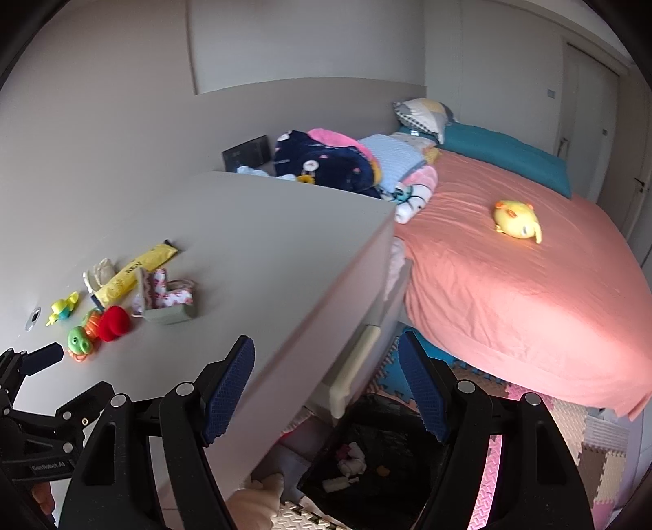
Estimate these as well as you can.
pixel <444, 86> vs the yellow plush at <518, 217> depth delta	116 centimeters
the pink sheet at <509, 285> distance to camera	61 centimeters
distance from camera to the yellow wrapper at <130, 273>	25 centimeters
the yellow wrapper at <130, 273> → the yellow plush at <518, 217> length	107 centimeters
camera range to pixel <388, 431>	72 centimeters
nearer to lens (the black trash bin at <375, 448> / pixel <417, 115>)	the black trash bin at <375, 448>
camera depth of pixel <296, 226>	34 centimeters
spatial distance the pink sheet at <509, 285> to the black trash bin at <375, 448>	67 centimeters
